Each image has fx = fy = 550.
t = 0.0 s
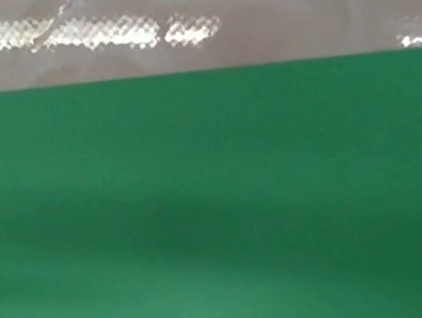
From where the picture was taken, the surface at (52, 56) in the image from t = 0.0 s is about 96 millimeters away.
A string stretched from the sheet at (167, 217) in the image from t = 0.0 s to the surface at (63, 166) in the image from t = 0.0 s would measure 21 millimeters.
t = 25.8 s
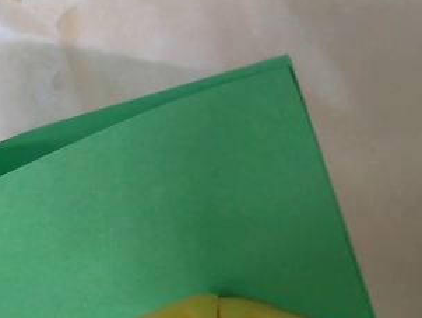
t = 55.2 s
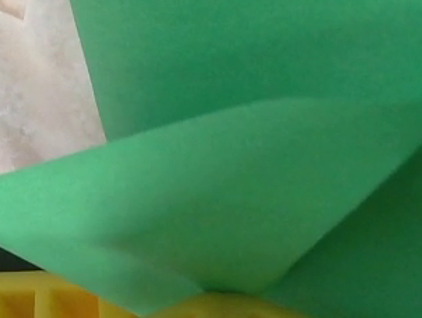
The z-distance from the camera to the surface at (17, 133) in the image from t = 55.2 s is 151 millimeters.
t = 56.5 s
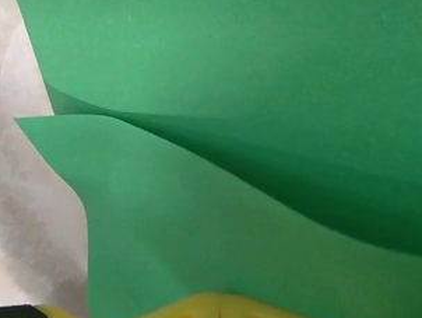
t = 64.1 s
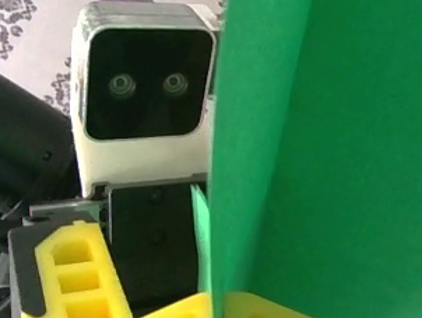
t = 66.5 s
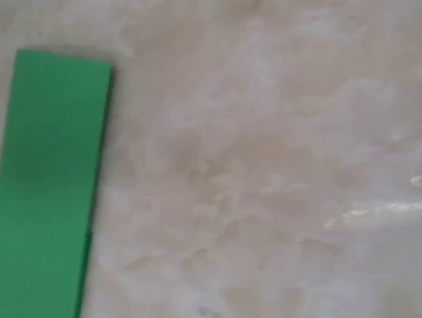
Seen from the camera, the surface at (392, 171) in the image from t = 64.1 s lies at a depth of 160 millimeters.
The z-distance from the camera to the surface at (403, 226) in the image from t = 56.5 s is 61 millimeters.
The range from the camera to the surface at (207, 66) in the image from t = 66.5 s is 276 millimeters.
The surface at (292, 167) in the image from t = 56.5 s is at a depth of 68 millimeters.
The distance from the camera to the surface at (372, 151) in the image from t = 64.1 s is 161 millimeters.
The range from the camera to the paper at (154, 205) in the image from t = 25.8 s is 86 millimeters.
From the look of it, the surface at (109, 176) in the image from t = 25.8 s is 87 millimeters from the camera.
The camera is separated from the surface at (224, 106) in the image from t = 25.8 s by 74 millimeters.
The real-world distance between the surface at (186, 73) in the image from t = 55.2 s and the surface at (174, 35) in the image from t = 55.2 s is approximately 6 millimeters.
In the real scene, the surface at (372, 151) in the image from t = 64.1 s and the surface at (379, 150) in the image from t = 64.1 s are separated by 2 millimeters, point to point.
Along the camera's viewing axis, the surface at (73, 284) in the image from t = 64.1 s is 150 millimeters out.
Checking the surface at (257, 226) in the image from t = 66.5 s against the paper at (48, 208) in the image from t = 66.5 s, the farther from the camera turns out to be the paper at (48, 208) in the image from t = 66.5 s.
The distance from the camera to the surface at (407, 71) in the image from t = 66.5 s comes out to 222 millimeters.
